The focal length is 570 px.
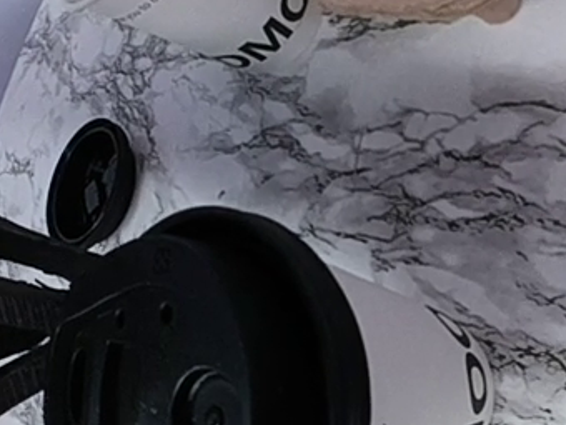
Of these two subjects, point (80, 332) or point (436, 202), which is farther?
point (436, 202)

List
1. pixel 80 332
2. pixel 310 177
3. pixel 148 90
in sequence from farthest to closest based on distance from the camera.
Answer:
pixel 148 90, pixel 310 177, pixel 80 332

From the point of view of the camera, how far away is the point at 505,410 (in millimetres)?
176

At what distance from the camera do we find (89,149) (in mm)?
389

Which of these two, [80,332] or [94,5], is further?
[94,5]

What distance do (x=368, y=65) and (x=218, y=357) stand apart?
186 millimetres

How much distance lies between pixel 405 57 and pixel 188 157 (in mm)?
141

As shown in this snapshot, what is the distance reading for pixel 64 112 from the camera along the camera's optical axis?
18.48 inches

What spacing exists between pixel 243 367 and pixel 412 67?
6.97 inches

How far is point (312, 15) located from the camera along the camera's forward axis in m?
0.272

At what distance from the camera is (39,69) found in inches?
21.54

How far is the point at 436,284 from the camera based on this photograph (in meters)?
0.205

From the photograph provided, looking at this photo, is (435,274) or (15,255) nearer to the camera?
(15,255)

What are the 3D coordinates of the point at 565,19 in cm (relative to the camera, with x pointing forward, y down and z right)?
(19.2, -7.5, 10.6)

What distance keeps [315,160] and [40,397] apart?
292 millimetres

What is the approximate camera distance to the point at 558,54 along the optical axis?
7.53 inches

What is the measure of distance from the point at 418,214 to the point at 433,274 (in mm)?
25

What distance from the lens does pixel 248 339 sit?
3.81 inches

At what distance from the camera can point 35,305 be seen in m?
0.136

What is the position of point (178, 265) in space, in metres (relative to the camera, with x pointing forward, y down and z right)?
(0.111, 0.010, -0.020)

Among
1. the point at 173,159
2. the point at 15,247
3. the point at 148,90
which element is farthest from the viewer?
the point at 148,90

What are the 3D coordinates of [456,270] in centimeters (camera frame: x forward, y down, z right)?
(20.1, 2.1, 6.3)

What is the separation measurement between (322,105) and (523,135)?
101mm
